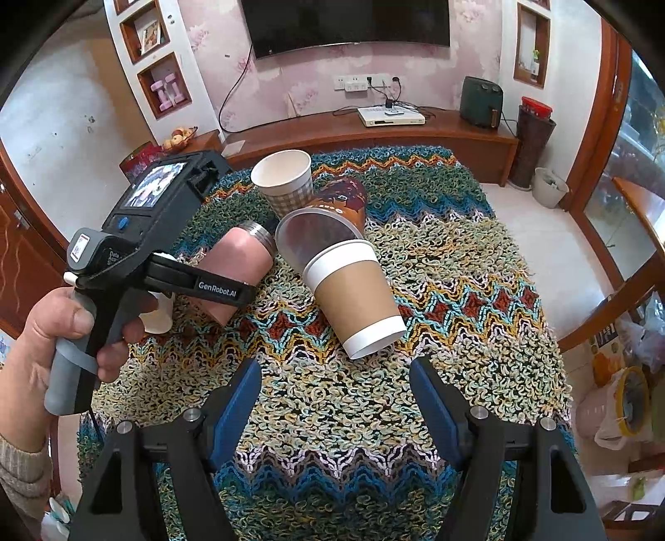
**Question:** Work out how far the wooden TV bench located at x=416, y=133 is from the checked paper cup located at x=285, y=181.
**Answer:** About 1130 mm, straight-line.

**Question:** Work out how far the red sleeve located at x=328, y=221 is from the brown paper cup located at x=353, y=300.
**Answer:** About 72 mm, straight-line.

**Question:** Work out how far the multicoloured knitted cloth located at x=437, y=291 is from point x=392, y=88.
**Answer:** About 1514 mm, straight-line.

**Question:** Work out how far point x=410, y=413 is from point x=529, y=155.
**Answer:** About 1704 mm, straight-line.

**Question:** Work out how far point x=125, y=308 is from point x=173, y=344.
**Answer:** About 169 mm, straight-line.

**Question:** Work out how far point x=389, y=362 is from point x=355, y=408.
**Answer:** About 50 mm, straight-line.

